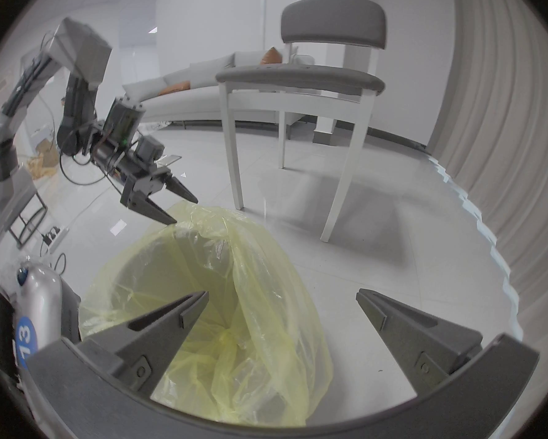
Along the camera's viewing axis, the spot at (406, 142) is 132 centimeters out.
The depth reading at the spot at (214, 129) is 140 centimeters.
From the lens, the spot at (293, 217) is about 57 centimeters away.
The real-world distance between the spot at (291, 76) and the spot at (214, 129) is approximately 147 centimeters.
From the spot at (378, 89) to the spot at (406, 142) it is 183 centimeters.
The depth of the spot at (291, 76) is 23 centimeters.
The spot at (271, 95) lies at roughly 29 centimeters from the camera.
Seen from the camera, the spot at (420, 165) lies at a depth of 102 centimeters.
